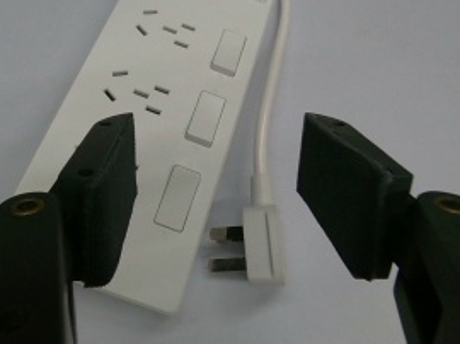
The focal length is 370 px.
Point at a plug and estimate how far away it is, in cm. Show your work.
Position in the image: (258, 232)
Endpoints: (247, 208), (247, 271)
Size in pixels = 271 - 208 = 63 px
Real size ≈ 2.8 cm
Depth = focal length × real size / size in pixels = 370 × 2.8 / 63 = 16.4 cm
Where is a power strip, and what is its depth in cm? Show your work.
Position in the image: (167, 67)
Endpoints: (71, 89), (229, 142)
Size in pixels = √((229 - 71)² + (142 - 89)²) = 167 px
Real size ≈ 8.4 cm
Depth = focal length × real size / size in pixels = 370 × 8.4 / 167 = 18.6 cm
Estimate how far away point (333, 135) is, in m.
0.09
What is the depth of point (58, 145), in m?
0.17
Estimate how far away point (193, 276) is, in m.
0.18
